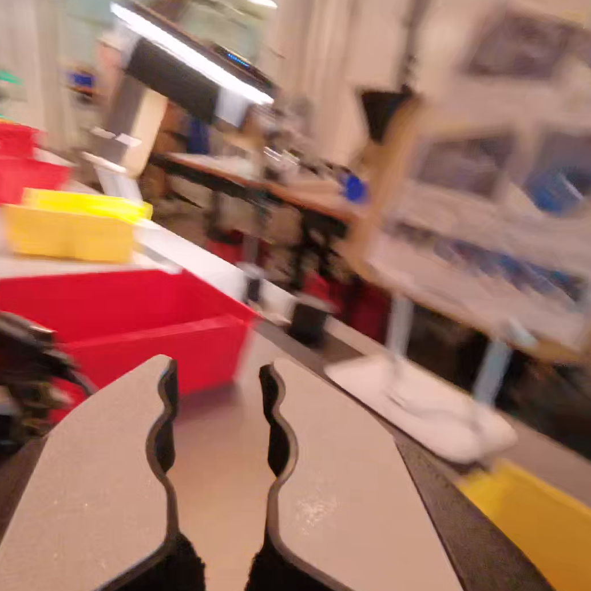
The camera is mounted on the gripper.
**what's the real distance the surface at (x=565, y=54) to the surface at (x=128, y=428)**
64.0 centimetres

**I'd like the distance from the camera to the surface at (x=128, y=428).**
8.9 centimetres

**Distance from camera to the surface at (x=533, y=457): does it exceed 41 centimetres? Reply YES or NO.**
YES

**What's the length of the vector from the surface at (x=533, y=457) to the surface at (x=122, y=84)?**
137.3 centimetres

